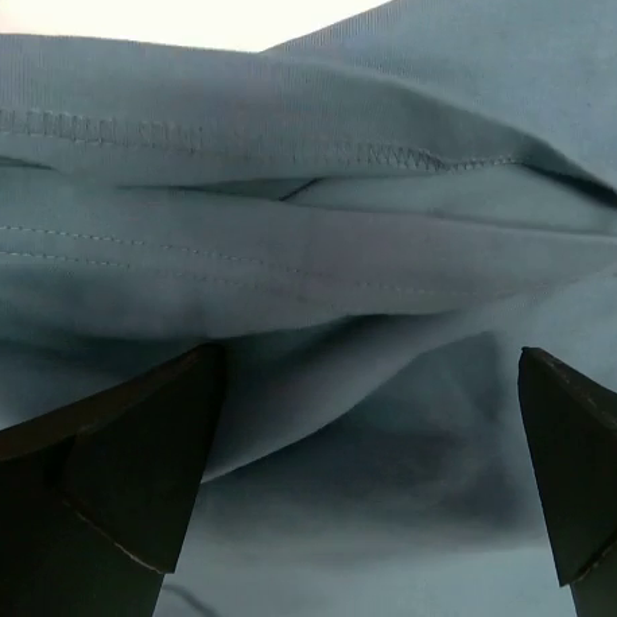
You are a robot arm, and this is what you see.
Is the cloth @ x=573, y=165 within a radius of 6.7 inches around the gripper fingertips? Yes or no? Yes
